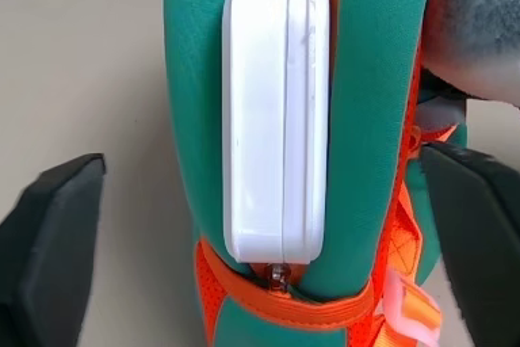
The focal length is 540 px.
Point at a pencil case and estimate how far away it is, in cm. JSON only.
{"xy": [278, 110], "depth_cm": 15.1}
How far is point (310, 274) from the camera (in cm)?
18.9
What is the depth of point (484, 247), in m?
0.093
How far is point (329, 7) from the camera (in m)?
0.152
